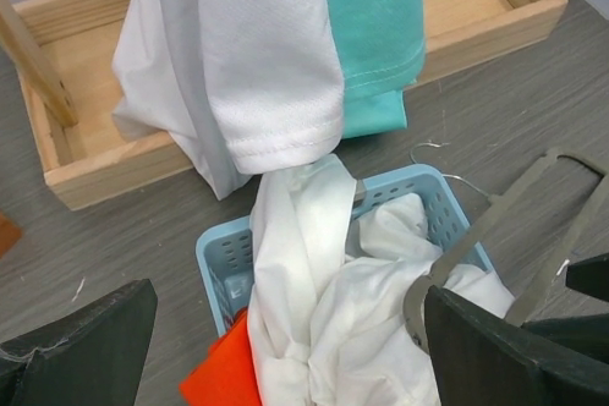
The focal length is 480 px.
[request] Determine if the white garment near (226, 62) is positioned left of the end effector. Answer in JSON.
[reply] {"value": true}
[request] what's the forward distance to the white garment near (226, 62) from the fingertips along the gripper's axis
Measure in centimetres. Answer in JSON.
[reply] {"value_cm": 9.3}
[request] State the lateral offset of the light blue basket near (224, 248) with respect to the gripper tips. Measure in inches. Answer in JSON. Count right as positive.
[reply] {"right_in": -2.2}
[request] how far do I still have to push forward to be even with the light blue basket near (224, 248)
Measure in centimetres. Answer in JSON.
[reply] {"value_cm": 15.9}
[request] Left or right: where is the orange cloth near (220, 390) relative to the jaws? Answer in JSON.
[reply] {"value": "left"}
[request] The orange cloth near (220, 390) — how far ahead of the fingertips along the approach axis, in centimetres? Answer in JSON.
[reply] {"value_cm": 3.5}
